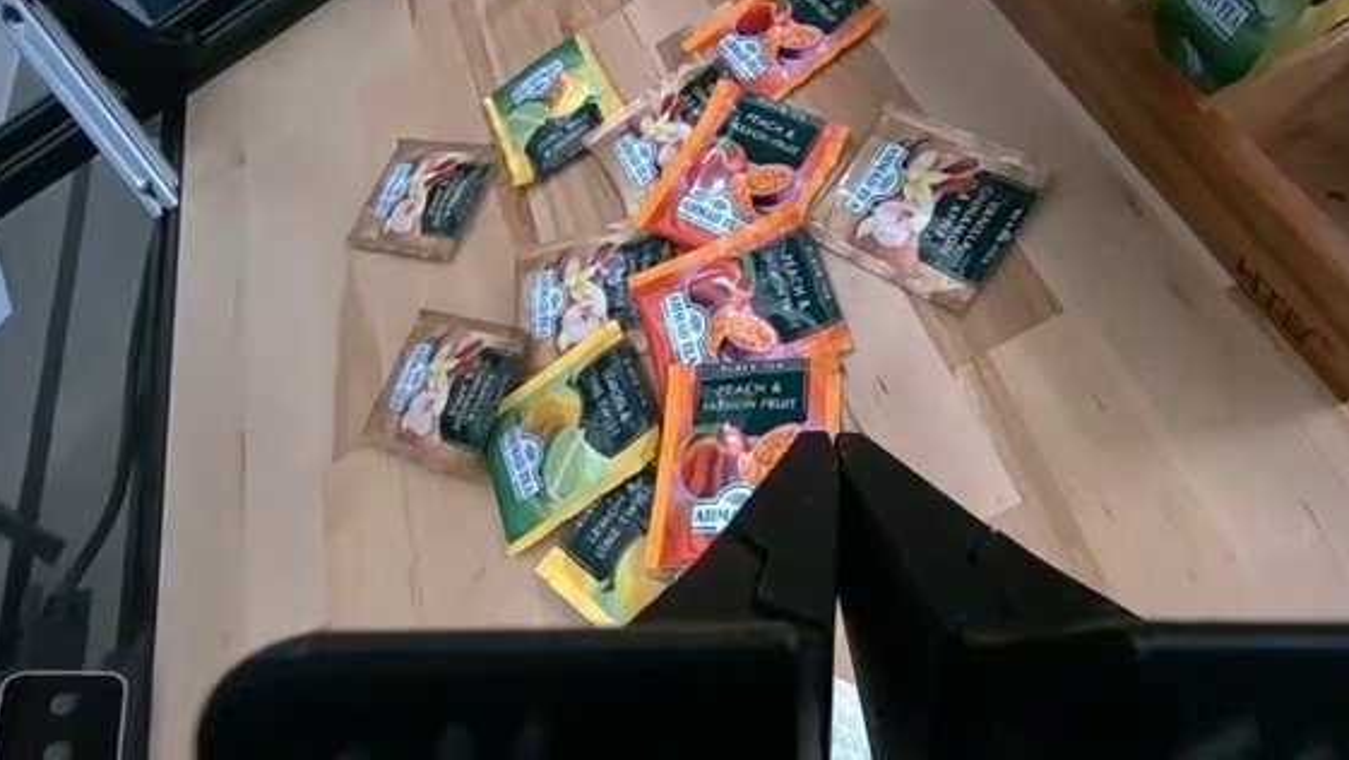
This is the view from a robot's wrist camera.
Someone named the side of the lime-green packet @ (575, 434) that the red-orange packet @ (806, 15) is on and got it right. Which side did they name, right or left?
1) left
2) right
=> 2
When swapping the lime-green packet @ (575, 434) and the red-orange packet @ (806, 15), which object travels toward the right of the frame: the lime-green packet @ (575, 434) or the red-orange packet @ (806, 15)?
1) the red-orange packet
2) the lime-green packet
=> 2
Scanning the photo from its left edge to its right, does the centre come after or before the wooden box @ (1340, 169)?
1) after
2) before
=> 2
